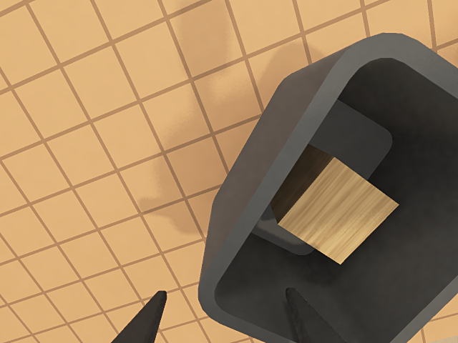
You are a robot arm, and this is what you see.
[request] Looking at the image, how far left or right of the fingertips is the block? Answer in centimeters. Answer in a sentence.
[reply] The lateral move that lines the hand up with the block is 5.8 centimetres right.
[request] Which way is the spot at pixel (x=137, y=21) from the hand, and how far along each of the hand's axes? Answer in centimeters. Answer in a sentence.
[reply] To bring the fingertips to the spot at pixel (x=137, y=21), the gripper must move 5.6 centimetres left, 14.8 centimetres up and 7.1 centimetres forward.
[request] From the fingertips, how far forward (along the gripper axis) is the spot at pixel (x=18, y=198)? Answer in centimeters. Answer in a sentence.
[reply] The forward offset of the spot at pixel (x=18, y=198) from the gripper's fingertips along the approach axis is 7.4 centimetres.
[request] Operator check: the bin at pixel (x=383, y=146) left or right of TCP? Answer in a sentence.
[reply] Aligning the TCP with the bin requires a shift to the right.
